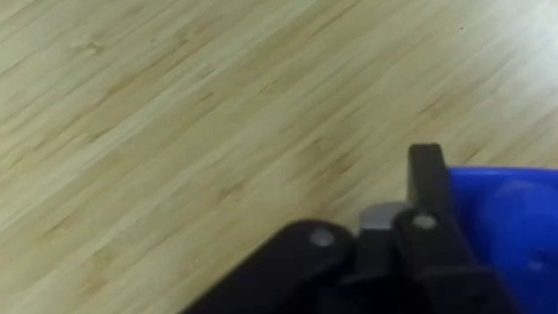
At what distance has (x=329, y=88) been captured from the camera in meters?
0.377

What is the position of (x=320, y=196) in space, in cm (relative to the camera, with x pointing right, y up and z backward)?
(2.3, -2.1, -38.3)

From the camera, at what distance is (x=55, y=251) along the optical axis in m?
0.380

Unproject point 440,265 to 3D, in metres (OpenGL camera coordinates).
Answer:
(0.024, -0.017, -0.104)

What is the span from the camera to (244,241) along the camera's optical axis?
38.3 cm

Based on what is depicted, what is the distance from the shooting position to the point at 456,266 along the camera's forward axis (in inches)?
4.08

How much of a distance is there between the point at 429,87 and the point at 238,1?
113 mm

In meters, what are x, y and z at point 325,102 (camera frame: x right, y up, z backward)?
(0.025, 0.030, -0.378)

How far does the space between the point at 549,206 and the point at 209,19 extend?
0.872 ft

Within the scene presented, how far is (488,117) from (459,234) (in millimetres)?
277

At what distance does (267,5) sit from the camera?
14.64 inches

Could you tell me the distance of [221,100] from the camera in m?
0.376

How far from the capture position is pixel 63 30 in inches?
14.53

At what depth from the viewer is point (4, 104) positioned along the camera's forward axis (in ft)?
1.218

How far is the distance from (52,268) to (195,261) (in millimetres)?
70

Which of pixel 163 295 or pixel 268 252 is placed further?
pixel 163 295

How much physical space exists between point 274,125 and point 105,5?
10.5 cm

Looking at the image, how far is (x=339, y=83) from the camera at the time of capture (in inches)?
14.85

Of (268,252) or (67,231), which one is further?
(67,231)

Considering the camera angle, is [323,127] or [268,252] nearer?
[268,252]

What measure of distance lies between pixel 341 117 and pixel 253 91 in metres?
0.049
